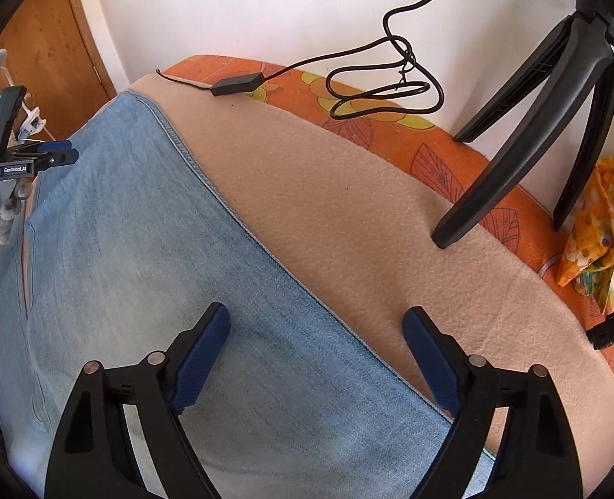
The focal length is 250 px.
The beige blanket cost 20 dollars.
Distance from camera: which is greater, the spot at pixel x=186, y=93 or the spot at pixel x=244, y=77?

The spot at pixel x=186, y=93.

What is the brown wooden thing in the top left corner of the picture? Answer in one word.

Door

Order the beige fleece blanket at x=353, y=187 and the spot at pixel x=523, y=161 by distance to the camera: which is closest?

The spot at pixel x=523, y=161.

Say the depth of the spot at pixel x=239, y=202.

~153 mm.

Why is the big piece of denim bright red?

The denim is blue, not red.

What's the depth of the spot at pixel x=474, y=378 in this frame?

~60 mm.

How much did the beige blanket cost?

The beige blanket cost 20 dollars.

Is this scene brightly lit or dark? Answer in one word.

Bright

